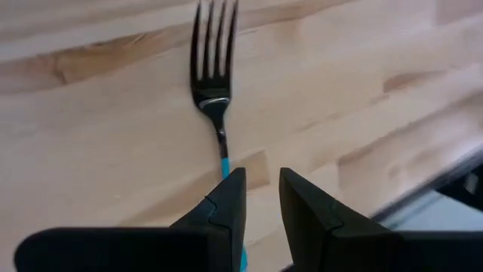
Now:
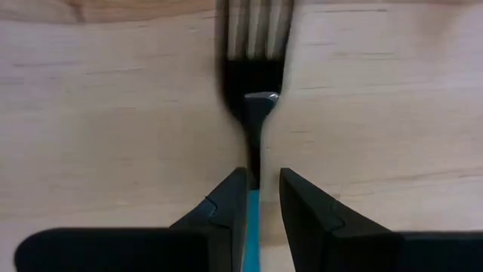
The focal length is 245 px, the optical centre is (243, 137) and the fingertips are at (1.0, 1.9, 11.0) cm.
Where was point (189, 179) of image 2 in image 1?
[172, 165]
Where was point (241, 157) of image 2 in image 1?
[214, 143]
